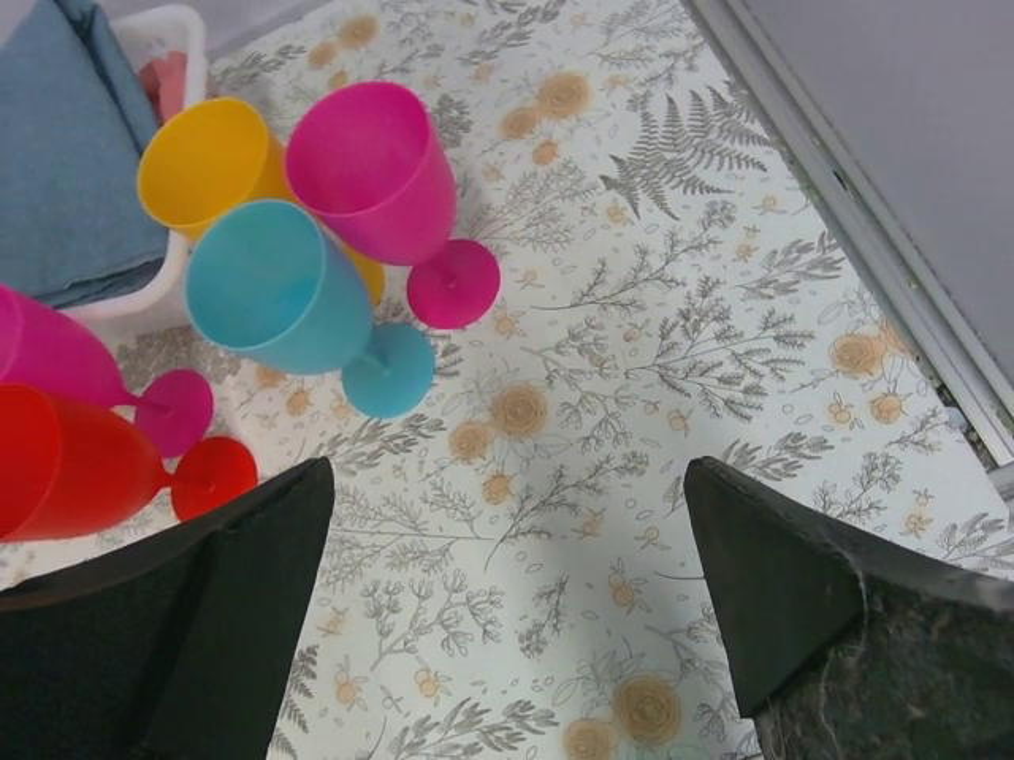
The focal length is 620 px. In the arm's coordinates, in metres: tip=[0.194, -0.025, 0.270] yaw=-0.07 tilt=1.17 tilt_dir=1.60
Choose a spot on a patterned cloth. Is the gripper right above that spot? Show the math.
Patterned cloth: pixel (512, 608)
Where the gripper would land: (608, 529)
Offset right in the picture ≈ -0.064 m
Offset up in the picture ≈ -0.050 m
Picture right, in the arm's axes = (cos(yaw), sin(yaw)) = (cos(-0.07), sin(-0.07)) = (0.998, -0.070)
Picture up, in the arm's axes = (-sin(yaw), cos(yaw)) = (0.070, 0.998)
Move = offset right × picture right + offset up × picture up = -0.064 × (0.998, -0.070) + (-0.050) × (0.070, 0.998) = (-0.067, -0.045) m
New position = tip + move = (0.194, -0.025) + (-0.067, -0.045) = (0.127, -0.070) m
Distance to move = √((-0.067)² + (-0.045)²) = 0.081 m
Lined up (within 0.02 m)? 0.081 ≥ 0.02, so no
